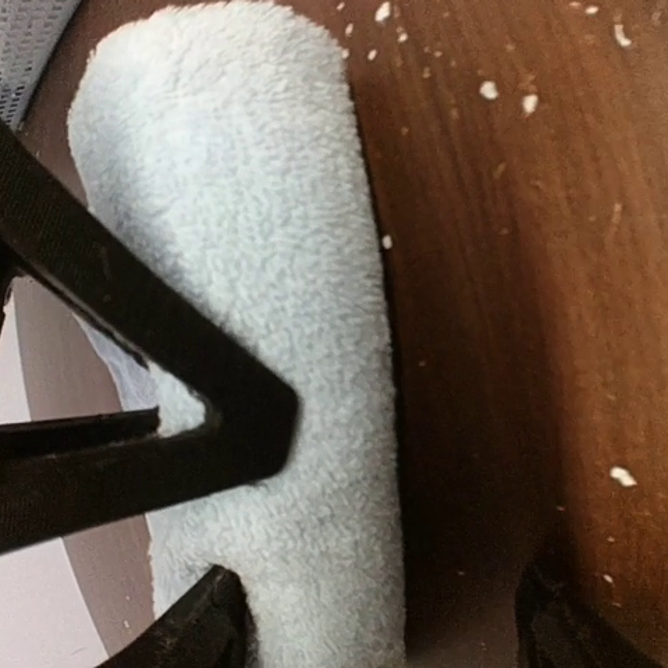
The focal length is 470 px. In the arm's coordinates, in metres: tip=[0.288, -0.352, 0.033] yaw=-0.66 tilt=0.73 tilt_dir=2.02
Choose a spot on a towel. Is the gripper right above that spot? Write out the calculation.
Towel: at (217, 152)
Where the gripper would land: (381, 590)
Error right in the picture ~ -0.017 m
Error up in the picture ~ 0.089 m
Picture right, in the arm's axes = (cos(yaw), sin(yaw)) = (cos(-0.66), sin(-0.66)) = (0.790, -0.613)
Picture up, in the arm's axes = (-sin(yaw), cos(yaw)) = (0.613, 0.790)
Move = error right * picture right + error up * picture up = -0.017 * (0.790, -0.613) + 0.089 * (0.613, 0.790) = (0.041, 0.081) m
Target = tip + move = (0.288, -0.352) + (0.041, 0.081) = (0.329, -0.271) m
Distance to move = sqrt(0.041**2 + 0.081**2) = 0.091 m
Lined up (within 0.02 m)? 0.091 >= 0.02, so no
